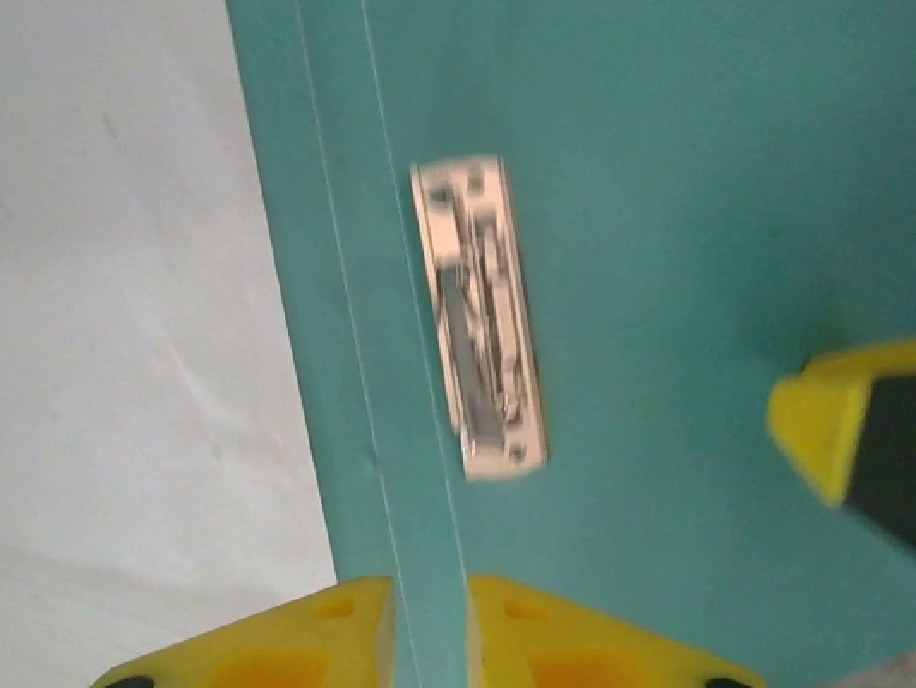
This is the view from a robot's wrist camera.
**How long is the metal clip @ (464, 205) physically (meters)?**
It's about 0.102 m long.

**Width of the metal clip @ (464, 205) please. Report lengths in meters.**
Something like 0.029 m.

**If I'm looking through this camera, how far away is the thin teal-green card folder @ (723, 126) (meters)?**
Approximately 0.228 m.

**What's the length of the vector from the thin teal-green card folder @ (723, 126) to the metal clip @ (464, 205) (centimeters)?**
About 9.6 cm apart.

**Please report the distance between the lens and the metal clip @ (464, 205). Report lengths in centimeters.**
Maybe 21.2 cm.

